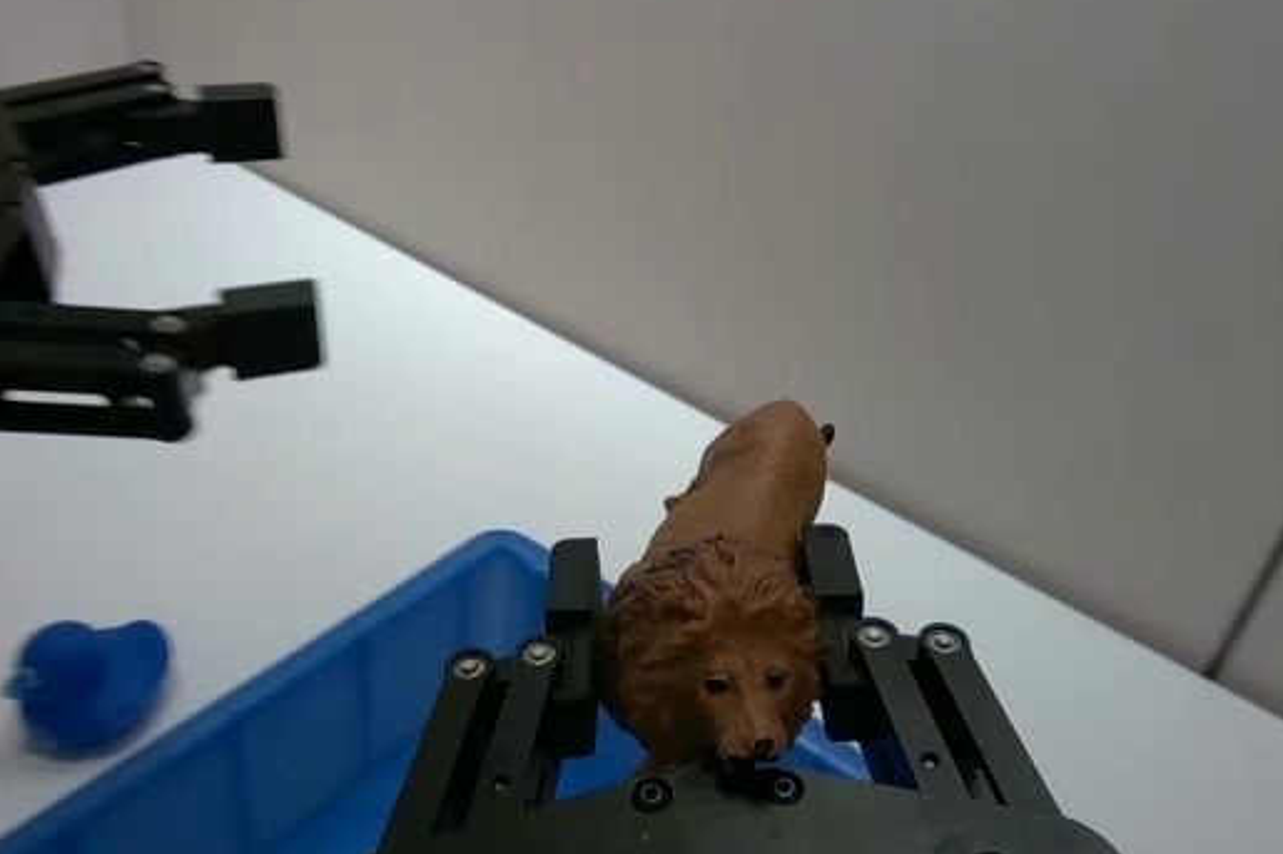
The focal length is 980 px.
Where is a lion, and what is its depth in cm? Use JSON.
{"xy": [713, 596], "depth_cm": 14.1}
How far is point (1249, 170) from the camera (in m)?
0.391
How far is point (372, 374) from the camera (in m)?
0.581
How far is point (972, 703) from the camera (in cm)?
13.7
